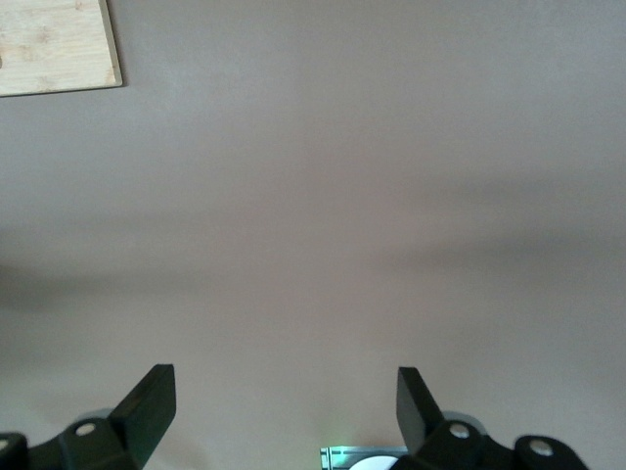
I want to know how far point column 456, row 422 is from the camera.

10.9 cm

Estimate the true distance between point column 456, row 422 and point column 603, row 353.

62.9 cm

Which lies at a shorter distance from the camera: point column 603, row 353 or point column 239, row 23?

point column 239, row 23

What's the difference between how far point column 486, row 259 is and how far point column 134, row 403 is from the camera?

42.3 cm

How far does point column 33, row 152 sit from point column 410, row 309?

59.6 cm

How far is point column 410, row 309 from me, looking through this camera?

57.4 cm

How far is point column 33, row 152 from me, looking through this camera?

53.7 cm

